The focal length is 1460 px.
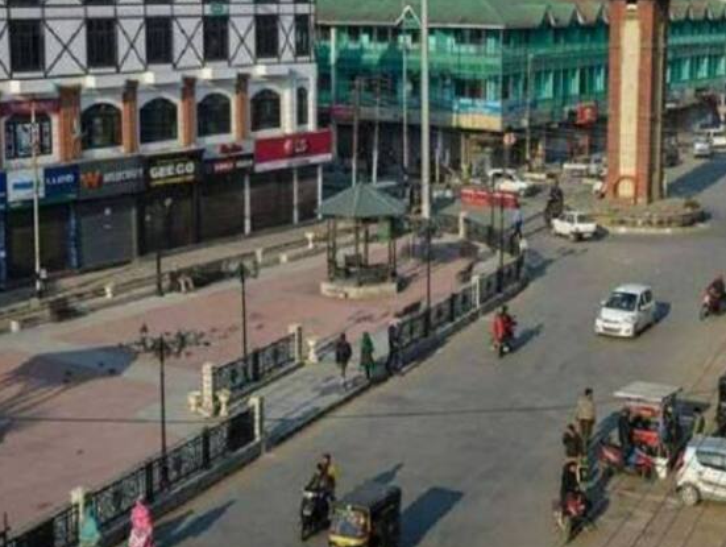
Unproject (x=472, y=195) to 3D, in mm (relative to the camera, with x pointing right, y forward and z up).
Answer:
(5325, 70729, 3786)

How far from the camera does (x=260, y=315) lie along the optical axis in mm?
44903

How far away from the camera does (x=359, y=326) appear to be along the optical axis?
143 feet

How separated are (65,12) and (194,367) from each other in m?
17.0

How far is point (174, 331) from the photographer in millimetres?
42284

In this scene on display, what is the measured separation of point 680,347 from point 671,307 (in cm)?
563

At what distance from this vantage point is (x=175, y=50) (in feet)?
179

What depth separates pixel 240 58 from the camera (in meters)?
57.8

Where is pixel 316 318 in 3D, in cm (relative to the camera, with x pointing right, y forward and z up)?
(-141, 4454, -137)

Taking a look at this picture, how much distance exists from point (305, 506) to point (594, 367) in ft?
49.4

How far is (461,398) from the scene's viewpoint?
35.8 meters

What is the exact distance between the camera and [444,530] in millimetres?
26663

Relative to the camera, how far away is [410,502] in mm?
28133

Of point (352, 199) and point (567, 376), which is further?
point (352, 199)

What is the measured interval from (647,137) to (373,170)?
15051 mm

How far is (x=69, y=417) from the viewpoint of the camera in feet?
111

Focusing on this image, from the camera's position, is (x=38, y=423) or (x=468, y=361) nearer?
(x=38, y=423)

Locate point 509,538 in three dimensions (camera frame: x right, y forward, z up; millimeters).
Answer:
(2644, 26269, -4789)

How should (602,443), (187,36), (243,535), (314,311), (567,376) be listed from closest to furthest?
(243,535) → (602,443) → (567,376) → (314,311) → (187,36)

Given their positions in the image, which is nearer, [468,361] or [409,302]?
[468,361]

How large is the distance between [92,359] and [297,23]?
2524 centimetres

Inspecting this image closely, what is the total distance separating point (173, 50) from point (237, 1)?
436 centimetres

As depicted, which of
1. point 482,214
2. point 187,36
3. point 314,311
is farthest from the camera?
point 482,214
